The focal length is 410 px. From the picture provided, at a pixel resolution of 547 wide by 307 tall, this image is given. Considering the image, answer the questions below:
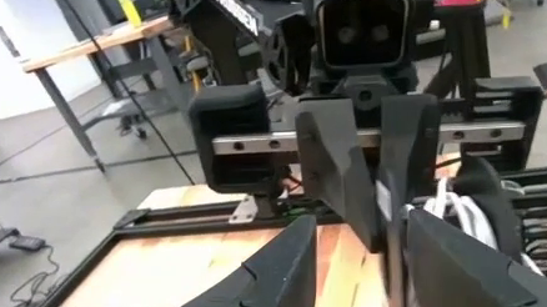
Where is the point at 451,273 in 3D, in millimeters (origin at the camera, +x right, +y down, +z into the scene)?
(34, 23, 73)

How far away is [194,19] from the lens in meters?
0.517

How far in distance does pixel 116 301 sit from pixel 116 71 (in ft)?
10.667

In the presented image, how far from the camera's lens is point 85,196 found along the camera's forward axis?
318.7 centimetres

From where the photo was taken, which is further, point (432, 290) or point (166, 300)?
point (166, 300)

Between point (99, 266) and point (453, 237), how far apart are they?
84.9 cm

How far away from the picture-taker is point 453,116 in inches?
8.99

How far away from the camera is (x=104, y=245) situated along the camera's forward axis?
857mm

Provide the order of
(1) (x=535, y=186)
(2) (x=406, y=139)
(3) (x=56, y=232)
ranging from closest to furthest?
(2) (x=406, y=139)
(1) (x=535, y=186)
(3) (x=56, y=232)

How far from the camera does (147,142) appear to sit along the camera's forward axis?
3.804 m

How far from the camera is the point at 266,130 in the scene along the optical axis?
0.227m

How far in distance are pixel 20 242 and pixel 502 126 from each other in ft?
10.208

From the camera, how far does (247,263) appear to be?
0.246ft

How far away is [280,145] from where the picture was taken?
0.227 meters

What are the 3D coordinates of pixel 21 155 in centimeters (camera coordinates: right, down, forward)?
(-259.9, 2.5, 454.6)

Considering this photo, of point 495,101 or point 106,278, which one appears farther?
point 106,278

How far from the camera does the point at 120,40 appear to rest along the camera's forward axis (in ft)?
9.358

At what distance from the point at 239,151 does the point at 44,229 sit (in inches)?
123.60

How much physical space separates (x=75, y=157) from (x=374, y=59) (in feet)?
13.638

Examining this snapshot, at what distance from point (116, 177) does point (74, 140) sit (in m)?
1.427

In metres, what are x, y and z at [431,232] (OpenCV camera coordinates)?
(0.035, 0.018, 0.086)

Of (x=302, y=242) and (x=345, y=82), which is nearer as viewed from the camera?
(x=302, y=242)

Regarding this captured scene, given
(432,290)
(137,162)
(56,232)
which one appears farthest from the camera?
(137,162)
